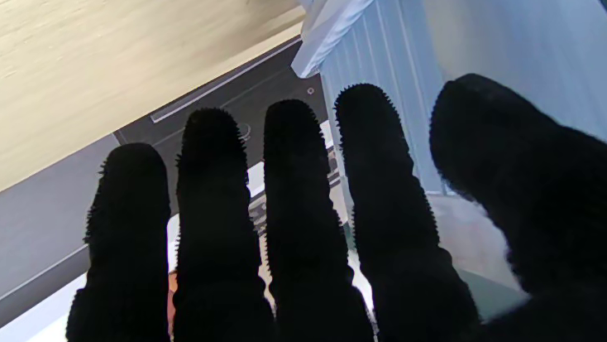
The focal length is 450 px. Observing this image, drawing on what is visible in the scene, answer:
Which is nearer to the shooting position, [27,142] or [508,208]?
[508,208]

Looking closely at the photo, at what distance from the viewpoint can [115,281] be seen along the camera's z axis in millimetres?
93

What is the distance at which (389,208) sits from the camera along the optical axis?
0.337ft

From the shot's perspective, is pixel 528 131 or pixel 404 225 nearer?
pixel 528 131

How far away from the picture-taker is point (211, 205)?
0.343ft

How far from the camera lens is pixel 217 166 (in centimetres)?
10.9

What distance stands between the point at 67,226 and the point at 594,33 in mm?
521

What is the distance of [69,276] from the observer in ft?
1.655

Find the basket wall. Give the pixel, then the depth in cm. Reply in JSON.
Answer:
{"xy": [558, 22], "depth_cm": 13.0}

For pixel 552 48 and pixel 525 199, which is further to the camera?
pixel 552 48

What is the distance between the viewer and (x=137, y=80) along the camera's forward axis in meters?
0.352

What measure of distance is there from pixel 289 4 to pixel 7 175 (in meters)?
0.294

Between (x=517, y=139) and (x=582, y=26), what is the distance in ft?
0.257

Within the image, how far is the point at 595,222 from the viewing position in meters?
0.063

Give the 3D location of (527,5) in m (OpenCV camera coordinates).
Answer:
(0.068, -0.050, 0.133)

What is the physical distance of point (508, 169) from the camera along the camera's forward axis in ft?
0.247

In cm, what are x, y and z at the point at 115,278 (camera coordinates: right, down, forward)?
(-3.8, 2.1, 9.3)

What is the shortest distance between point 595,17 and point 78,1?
0.205 meters
